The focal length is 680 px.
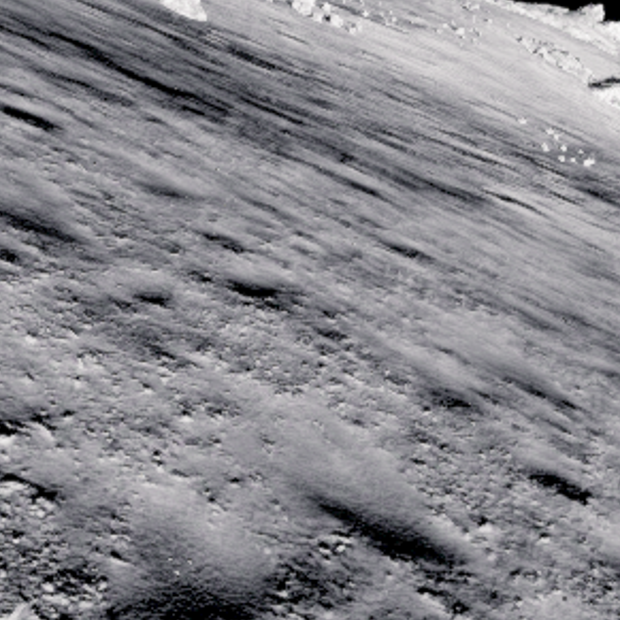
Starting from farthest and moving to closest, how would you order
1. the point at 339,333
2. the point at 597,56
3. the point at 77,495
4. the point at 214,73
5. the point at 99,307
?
the point at 597,56
the point at 214,73
the point at 339,333
the point at 99,307
the point at 77,495

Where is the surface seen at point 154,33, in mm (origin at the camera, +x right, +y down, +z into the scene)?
(-4341, -7659, 18298)

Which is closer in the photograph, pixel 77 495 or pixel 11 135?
pixel 77 495

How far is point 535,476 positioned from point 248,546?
3.36 meters

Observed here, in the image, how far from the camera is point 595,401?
8.80m

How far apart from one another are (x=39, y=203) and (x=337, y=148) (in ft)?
32.7

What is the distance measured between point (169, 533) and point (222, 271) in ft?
12.1

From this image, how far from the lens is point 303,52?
91.4 ft

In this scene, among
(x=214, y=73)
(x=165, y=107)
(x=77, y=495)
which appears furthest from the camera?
(x=214, y=73)

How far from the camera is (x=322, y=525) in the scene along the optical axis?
14.6 ft

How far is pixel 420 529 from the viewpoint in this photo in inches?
194

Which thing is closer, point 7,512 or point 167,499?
point 7,512

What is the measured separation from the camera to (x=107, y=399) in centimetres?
445

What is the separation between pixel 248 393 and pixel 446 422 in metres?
2.08

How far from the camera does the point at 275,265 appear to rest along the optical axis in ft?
25.8

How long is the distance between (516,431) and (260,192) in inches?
196

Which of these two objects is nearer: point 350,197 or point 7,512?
point 7,512

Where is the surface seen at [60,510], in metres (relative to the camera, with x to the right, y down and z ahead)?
(-1.34, 1.07, 3.50)

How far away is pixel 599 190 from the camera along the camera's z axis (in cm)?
2841

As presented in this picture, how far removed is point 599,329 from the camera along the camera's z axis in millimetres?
11920

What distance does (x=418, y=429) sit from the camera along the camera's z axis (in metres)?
6.13

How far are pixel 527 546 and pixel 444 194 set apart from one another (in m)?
11.7

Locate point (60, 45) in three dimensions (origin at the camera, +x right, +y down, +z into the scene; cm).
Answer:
(-479, -507, 1242)
